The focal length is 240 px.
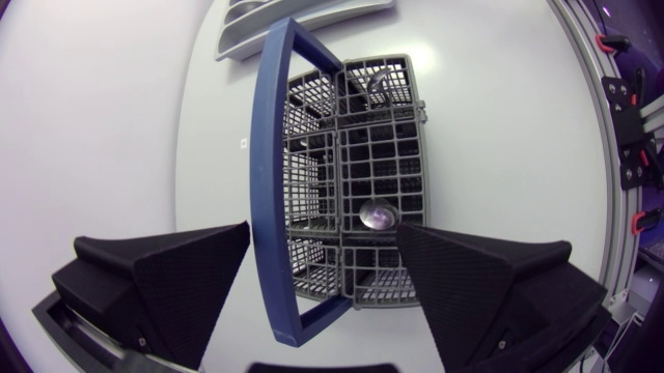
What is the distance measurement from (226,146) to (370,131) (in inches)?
13.14

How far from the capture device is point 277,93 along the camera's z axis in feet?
0.386

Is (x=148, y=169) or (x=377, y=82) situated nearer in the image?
(x=377, y=82)

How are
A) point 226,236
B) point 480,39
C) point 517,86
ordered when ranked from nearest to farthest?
point 226,236, point 517,86, point 480,39

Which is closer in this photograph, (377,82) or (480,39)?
(377,82)

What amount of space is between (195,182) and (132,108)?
260 millimetres

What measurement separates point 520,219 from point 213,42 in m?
0.745

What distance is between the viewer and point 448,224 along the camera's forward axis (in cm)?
25.7

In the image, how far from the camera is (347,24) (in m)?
0.347

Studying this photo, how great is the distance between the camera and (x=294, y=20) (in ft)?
0.447

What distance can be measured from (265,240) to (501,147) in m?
0.290

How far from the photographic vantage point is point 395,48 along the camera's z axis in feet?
1.004

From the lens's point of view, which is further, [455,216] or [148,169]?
[148,169]

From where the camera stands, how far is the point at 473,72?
254 millimetres

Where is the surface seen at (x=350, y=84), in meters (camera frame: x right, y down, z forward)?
(0.028, -0.084, 0.222)

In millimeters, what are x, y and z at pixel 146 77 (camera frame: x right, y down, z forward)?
(-461, -241, 455)

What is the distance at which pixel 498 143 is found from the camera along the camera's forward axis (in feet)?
0.772

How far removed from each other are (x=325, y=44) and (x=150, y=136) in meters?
0.471

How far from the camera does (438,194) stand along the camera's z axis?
10.49 inches

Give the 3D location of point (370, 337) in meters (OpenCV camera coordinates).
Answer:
(0.072, 0.250, 0.278)

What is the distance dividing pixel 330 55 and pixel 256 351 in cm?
53.1

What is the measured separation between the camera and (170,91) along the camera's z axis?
53.0cm

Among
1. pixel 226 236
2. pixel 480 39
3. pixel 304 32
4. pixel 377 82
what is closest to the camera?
pixel 226 236
